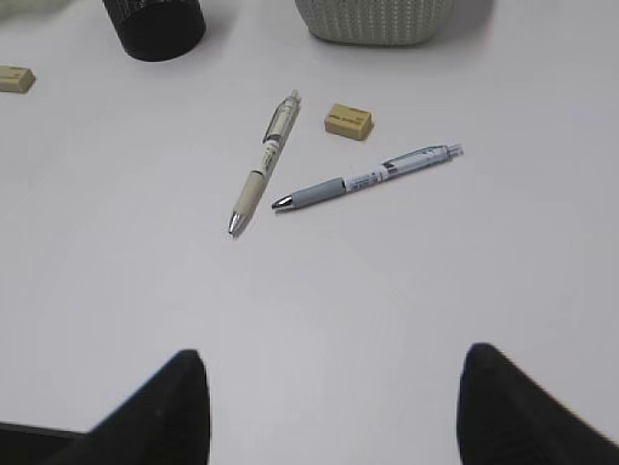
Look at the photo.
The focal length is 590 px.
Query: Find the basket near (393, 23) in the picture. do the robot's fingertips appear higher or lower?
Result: lower
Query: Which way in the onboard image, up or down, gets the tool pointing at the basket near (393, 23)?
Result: up
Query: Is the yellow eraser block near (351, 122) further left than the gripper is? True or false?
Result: false
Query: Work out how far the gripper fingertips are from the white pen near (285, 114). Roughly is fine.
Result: 15 inches
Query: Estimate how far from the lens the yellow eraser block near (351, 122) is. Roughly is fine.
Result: 18 inches
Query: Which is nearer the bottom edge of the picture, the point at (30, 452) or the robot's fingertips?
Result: the point at (30, 452)
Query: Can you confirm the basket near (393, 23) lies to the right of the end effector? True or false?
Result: true
